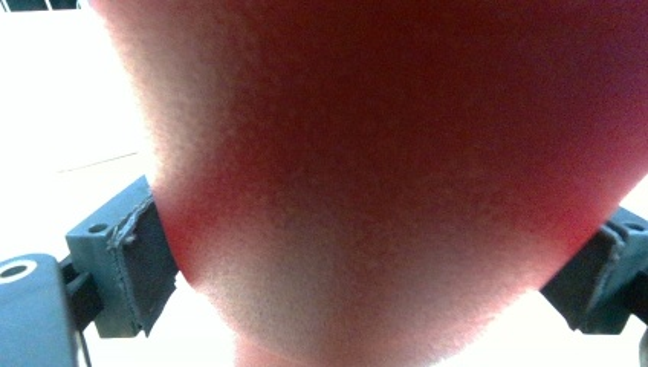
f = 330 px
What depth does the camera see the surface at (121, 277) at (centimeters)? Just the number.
6.5
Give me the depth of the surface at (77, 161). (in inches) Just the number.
7.4
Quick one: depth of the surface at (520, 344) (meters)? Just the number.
0.133
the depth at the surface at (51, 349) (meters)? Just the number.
0.045
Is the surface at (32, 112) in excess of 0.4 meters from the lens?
no
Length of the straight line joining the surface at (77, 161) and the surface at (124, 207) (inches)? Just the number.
6.1
